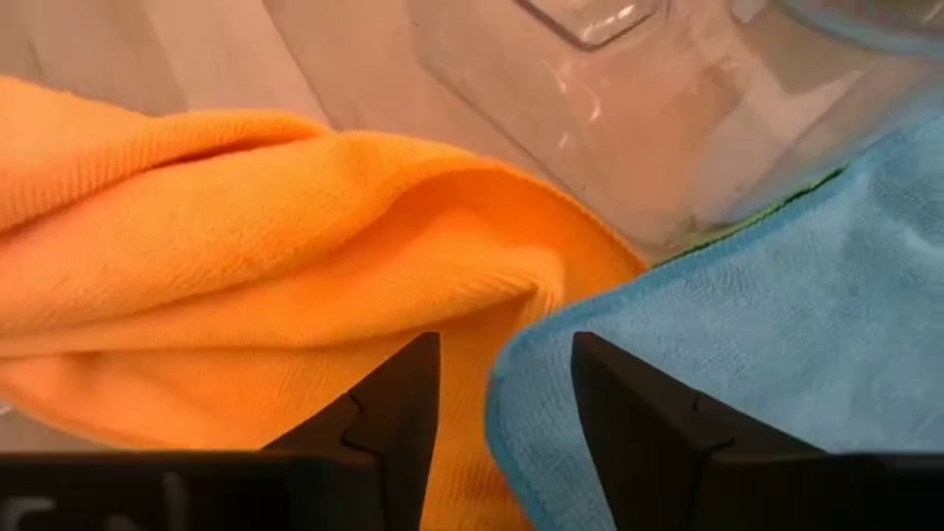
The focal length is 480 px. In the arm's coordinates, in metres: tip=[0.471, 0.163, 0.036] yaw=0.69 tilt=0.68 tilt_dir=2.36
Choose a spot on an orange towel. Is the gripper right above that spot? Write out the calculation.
Orange towel: at (241, 248)
Going straight down, the gripper lands at: (511, 359)
Error right in the image: about -0.078 m
Error up in the image: about 0.032 m
Image right, in the arm's axes = (cos(yaw), sin(yaw)) = (cos(0.69), sin(0.69)) = (0.771, 0.637)
Image up, in the arm's axes = (-sin(yaw), cos(yaw)) = (-0.637, 0.771)
Move = error right * image right + error up * image up = -0.078 * (0.771, 0.637) + 0.032 * (-0.637, 0.771) = (-0.081, -0.025) m
Target = tip + move = (0.471, 0.163) + (-0.081, -0.025) = (0.390, 0.138) m
Length of the move = sqrt((-0.081)^2 + (-0.025)^2) = 0.085 m
Lined up (within 0.02 m)? 0.085 >= 0.02, so no
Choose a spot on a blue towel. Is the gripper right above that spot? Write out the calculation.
Blue towel: at (788, 317)
Going straight down, the gripper lands at: (511, 359)
Error right in the image: about 0.077 m
Error up in the image: about 0.012 m
Image right, in the arm's axes = (cos(yaw), sin(yaw)) = (cos(0.69), sin(0.69)) = (0.771, 0.637)
Image up, in the arm's axes = (-sin(yaw), cos(yaw)) = (-0.637, 0.771)
Move = error right * image right + error up * image up = 0.077 * (0.771, 0.637) + 0.012 * (-0.637, 0.771) = (0.052, 0.058) m
Target = tip + move = (0.471, 0.163) + (0.052, 0.058) = (0.523, 0.221) m
Length of the move = sqrt(0.052^2 + 0.058^2) = 0.078 m
Lined up (within 0.02 m)? 0.078 >= 0.02, so no
